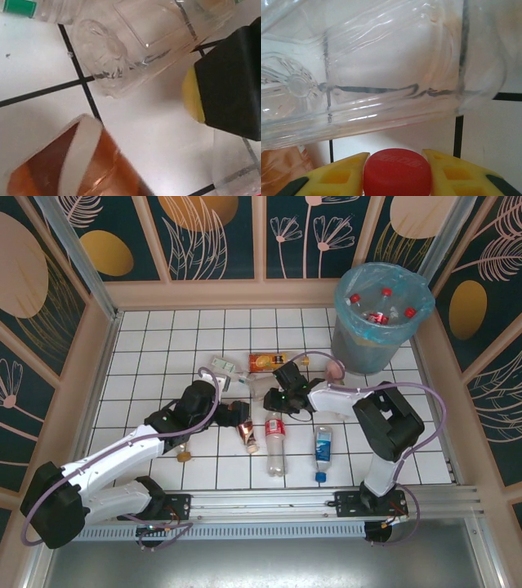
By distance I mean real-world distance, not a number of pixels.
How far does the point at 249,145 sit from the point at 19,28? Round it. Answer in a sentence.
Between the point at 19,28 and the point at 249,145, the distance is 17 centimetres.
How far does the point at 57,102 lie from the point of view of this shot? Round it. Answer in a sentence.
The distance between the lens and the point at 57,102 is 24 centimetres.
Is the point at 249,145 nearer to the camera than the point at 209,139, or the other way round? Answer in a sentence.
When the point at 209,139 and the point at 249,145 are compared by distance to the camera, the closer is the point at 249,145.
